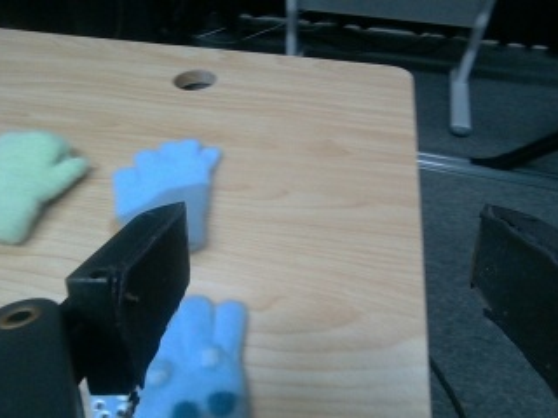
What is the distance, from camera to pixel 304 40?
189.8 centimetres

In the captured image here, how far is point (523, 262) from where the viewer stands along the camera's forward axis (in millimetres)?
73

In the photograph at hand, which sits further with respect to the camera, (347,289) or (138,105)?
(138,105)

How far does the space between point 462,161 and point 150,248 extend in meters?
1.349

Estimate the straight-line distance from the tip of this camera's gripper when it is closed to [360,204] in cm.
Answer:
19.5

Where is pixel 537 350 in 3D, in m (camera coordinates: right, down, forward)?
(0.050, 0.027, 0.070)

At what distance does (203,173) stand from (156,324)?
24.1cm

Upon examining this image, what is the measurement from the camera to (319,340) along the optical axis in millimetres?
223

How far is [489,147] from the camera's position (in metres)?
1.309

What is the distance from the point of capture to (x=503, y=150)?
1293 mm

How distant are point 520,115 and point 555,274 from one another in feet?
5.569

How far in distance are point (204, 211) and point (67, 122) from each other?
8.21 inches

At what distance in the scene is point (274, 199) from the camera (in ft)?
1.000

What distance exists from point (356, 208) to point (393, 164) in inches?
2.64

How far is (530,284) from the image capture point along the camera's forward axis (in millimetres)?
71

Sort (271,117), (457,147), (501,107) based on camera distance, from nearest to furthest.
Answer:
(271,117)
(457,147)
(501,107)

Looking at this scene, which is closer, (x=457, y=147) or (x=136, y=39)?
(x=457, y=147)

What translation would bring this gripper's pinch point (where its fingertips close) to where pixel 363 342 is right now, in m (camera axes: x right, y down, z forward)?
(0.037, 0.072, 0.110)

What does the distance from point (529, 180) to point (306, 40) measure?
1233 mm

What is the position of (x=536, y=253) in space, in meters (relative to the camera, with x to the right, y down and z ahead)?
(0.049, 0.008, 0.070)

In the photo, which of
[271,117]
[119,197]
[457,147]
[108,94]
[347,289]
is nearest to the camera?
[347,289]

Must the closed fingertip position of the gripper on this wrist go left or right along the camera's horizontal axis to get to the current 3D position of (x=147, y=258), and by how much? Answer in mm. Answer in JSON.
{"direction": "left", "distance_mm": 38}

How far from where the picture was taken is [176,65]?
1.541 ft

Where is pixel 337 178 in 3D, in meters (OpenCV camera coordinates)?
(0.050, -0.026, 0.321)

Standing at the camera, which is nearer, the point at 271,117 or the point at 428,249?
the point at 271,117

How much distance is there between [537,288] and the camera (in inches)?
2.75

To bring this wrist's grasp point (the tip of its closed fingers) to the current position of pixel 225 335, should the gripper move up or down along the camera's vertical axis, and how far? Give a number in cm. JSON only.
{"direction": "down", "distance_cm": 6.6}
